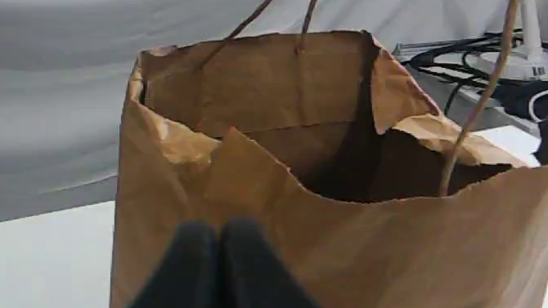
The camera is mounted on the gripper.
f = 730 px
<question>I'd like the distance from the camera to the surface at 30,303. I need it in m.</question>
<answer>0.617</answer>
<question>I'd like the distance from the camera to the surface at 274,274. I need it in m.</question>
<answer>0.098</answer>
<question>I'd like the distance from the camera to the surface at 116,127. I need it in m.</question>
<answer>1.468</answer>
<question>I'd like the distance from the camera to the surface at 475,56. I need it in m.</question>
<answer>1.806</answer>
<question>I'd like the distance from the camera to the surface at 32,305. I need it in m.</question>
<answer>0.615</answer>
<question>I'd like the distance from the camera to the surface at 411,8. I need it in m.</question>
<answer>1.808</answer>
